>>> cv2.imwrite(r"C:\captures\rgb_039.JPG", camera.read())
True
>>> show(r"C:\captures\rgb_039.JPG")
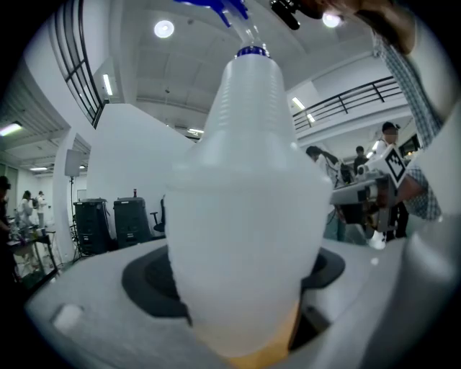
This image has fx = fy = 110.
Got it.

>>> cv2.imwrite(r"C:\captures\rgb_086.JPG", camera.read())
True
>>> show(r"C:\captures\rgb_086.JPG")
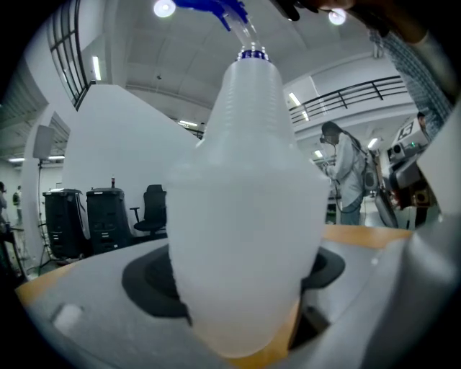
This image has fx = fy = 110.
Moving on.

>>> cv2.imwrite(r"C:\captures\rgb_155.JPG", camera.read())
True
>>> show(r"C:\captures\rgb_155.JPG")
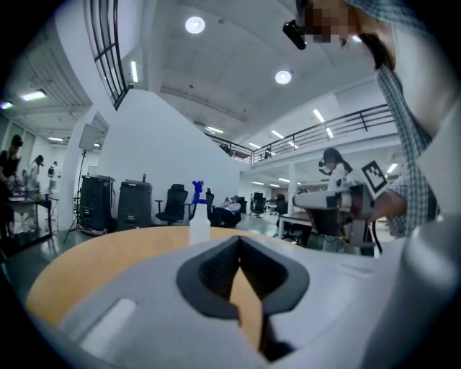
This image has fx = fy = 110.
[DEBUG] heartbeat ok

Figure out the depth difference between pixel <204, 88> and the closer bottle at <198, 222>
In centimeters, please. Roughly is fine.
343 centimetres farther.

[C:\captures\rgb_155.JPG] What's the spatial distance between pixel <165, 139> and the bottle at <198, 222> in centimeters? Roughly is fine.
Estimated: 260 centimetres.

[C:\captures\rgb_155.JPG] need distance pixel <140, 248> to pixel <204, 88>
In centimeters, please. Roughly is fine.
They're about 570 centimetres apart.

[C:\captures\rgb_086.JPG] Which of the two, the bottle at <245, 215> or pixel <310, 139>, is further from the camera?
Looks like pixel <310, 139>.

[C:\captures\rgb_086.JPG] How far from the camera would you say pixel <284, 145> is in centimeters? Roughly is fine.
Depth: 8 centimetres.

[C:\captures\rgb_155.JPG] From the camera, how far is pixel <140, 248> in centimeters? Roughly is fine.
About 32 centimetres.

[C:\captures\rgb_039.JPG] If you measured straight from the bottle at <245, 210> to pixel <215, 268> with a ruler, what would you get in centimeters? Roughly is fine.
Just about 5 centimetres.

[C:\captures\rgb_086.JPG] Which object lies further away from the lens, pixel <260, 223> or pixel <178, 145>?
Pixel <178, 145>, by depth.

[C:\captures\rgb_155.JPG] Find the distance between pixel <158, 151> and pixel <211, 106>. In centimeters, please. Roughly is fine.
Approximately 413 centimetres.

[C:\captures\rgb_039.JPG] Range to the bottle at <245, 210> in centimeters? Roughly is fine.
Approximately 7 centimetres.

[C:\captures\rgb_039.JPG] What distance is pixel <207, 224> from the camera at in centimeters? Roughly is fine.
It's about 7 centimetres away.

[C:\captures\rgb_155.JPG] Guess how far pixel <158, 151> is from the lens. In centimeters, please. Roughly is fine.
The camera is 213 centimetres from pixel <158, 151>.

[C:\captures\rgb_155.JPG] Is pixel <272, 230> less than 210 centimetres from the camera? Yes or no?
No

